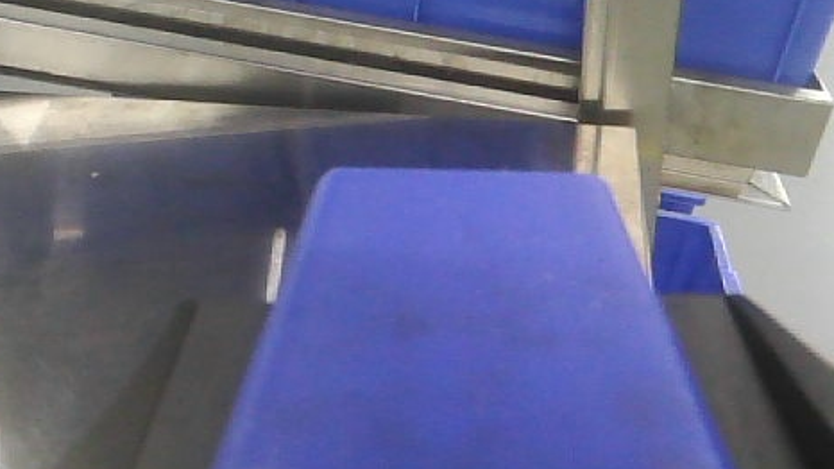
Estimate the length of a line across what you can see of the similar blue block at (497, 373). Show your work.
True size ≈ 4.0 cm
Endpoints: (249, 373), (688, 373)
Size in the image = 688 - 249 = 439 px
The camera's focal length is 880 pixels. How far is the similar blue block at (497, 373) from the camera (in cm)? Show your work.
Distance = focal length * true size / size in the image = 880 * 4.0 / 439 = 8.0 cm
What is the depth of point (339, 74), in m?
0.663
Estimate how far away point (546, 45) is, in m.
0.674
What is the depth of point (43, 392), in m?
0.391
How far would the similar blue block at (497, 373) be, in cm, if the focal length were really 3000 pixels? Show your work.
Distance = focal length * true size / size in the image = 3000 * 4.0 / 439 = 27.3 cm
